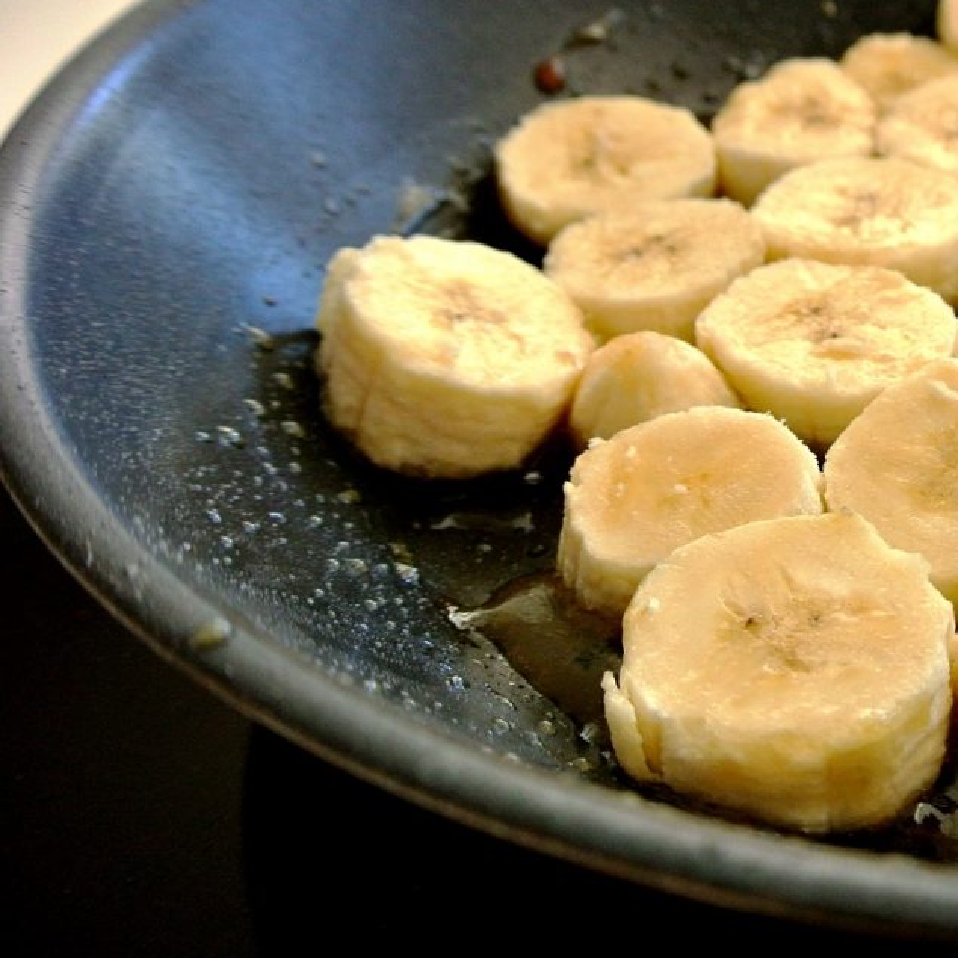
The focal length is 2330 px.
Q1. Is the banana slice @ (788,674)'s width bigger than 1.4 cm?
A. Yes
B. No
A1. A

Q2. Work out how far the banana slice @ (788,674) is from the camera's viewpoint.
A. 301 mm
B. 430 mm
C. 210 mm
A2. C

